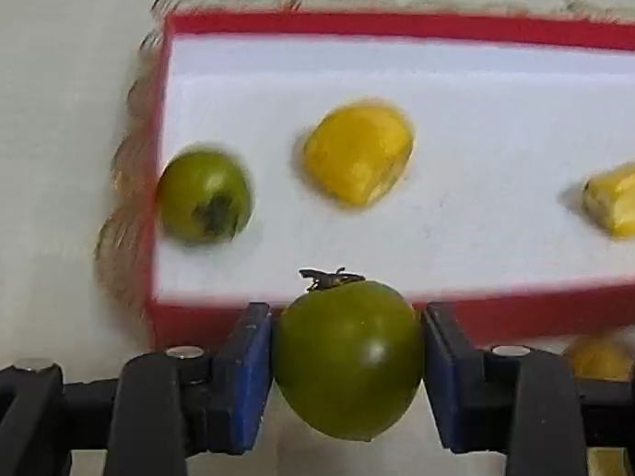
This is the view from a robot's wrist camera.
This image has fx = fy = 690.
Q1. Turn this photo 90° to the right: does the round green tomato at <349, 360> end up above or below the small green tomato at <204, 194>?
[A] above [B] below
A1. B

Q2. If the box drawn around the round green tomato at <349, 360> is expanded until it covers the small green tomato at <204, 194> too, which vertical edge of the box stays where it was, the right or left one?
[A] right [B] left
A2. A

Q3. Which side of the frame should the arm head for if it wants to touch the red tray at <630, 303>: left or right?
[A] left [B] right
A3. B

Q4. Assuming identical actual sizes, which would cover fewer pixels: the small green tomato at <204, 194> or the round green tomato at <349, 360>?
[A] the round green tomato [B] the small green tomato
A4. B

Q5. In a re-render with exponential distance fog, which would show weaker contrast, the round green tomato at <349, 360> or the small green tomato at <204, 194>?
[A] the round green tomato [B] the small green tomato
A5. B

